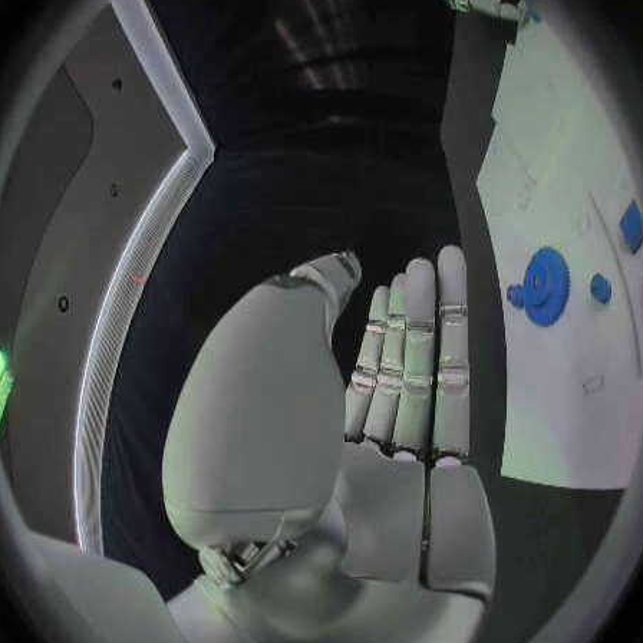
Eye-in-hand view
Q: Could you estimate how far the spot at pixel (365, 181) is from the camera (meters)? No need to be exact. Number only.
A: 0.77
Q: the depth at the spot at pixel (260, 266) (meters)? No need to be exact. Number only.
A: 0.78
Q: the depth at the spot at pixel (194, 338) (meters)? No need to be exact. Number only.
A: 0.79
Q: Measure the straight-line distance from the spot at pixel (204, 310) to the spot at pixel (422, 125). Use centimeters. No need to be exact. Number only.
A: 128
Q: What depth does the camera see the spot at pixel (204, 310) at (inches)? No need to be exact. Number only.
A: 32
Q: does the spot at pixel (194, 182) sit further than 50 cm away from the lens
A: yes
